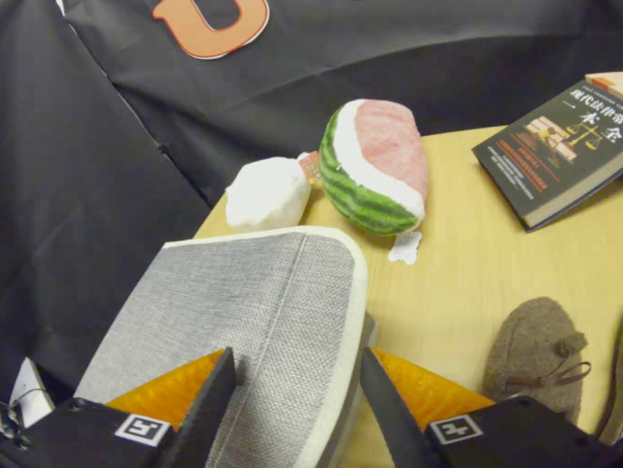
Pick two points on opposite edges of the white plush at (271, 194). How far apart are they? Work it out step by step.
True size: about 13.1 cm
Opposite edges: (227, 194), (309, 194)
Apparent size = 309 - 227 = 82 px
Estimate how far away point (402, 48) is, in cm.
48.5
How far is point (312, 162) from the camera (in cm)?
47.5
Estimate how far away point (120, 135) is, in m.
0.76
